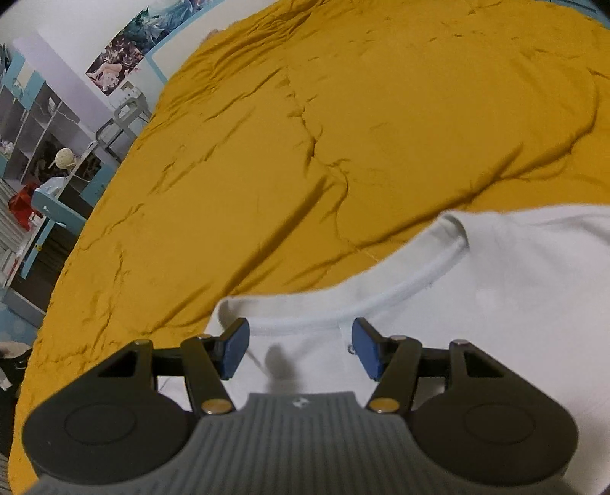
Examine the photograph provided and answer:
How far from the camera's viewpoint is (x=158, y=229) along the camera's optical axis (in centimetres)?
41.6

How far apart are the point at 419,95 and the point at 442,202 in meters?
0.174

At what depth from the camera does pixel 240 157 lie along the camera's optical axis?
409 mm

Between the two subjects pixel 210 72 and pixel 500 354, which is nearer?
pixel 500 354

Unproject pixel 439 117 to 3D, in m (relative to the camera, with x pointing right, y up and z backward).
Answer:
(0.133, 0.136, -0.236)

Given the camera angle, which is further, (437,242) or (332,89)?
(332,89)

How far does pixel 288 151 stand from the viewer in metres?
0.336

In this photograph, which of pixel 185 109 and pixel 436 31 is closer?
pixel 436 31

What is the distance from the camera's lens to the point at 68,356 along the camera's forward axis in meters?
0.356

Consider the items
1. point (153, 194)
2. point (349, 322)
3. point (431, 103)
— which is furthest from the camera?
point (153, 194)

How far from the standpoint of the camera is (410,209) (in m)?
0.198

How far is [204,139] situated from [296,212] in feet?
1.554

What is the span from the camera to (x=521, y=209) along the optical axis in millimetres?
151

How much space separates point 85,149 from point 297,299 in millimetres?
2161

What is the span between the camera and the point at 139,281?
352 mm

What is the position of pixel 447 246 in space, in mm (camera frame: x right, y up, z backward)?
(86, 5, -156)

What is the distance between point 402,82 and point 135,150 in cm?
110.2

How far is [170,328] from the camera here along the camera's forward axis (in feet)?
0.864

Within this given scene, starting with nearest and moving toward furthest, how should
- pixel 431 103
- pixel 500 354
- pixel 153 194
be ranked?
1. pixel 500 354
2. pixel 431 103
3. pixel 153 194

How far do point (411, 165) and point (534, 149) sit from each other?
4.28 inches

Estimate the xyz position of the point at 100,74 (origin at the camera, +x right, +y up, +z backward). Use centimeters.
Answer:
(-140.8, 125.7, -132.3)

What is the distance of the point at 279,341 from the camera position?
0.158 metres
